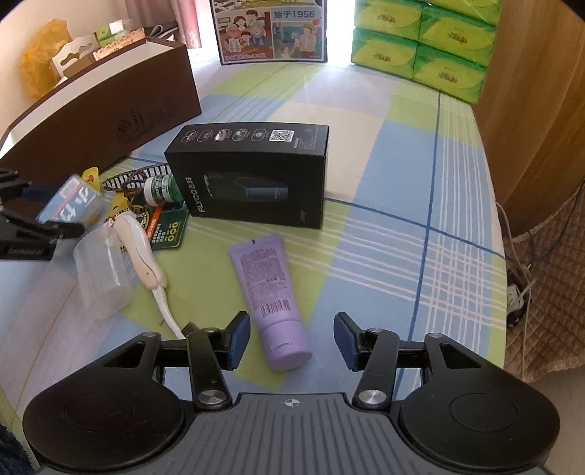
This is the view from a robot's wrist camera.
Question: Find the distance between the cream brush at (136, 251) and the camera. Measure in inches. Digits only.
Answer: 8.4

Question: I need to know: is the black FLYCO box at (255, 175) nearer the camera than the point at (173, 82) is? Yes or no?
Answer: Yes.

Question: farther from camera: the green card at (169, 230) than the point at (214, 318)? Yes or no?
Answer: Yes.

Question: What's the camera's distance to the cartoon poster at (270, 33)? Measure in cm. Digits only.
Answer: 40.3

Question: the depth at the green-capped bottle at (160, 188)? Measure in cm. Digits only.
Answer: 23.8

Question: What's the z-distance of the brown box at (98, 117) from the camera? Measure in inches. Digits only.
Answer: 9.8

